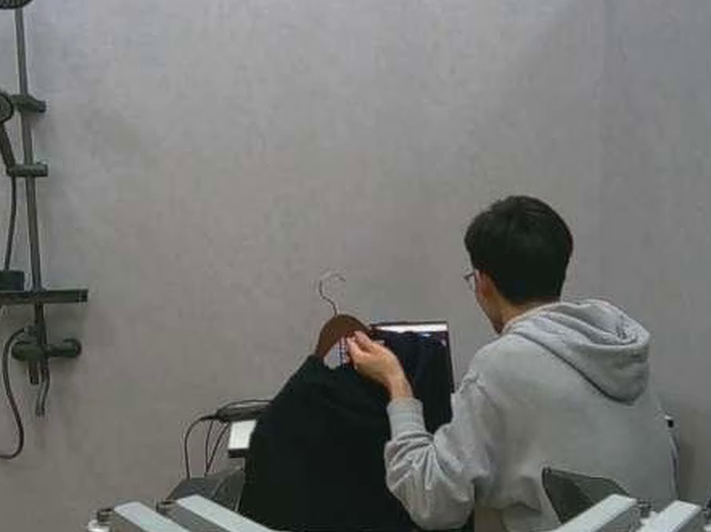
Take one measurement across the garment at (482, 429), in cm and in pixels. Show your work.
Real size: about 47.4 cm
Opposite edges: (387, 450), (653, 394)
Size in pixels = sqrt((653 - 387)^2 + (450 - 394)^2) = 272 px
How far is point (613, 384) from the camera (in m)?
1.025
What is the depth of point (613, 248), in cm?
204.3
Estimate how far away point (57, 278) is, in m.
1.861
